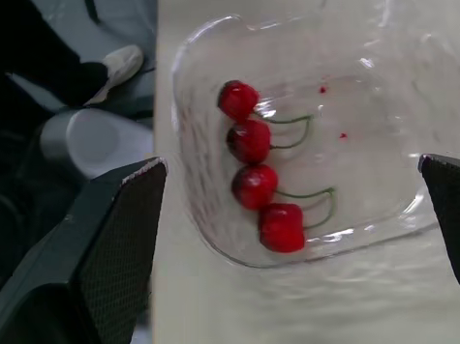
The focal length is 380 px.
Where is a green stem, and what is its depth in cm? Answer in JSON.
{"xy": [330, 190], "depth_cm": 25.2}
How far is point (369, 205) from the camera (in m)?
0.245
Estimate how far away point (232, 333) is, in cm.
23.2
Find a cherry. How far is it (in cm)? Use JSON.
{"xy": [255, 183], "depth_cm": 23.9}
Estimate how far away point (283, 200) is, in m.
0.256
